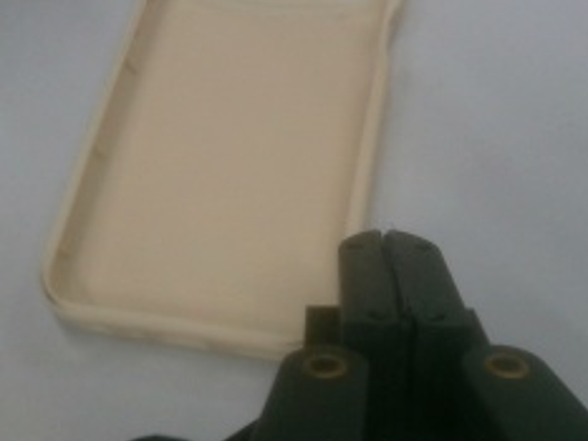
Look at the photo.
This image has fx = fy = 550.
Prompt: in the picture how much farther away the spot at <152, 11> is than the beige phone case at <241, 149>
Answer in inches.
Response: 1.0 inches more distance.

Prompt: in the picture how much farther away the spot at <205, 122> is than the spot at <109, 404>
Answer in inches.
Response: 1.2 inches more distance.

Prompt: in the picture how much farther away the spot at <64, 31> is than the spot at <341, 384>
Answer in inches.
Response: 5.1 inches more distance.

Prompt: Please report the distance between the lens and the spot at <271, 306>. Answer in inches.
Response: The depth is 5.8 inches.

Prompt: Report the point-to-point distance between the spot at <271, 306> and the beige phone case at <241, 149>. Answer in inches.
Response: Looks like 2.0 inches.

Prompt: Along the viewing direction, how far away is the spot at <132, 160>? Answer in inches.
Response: That's 6.7 inches.

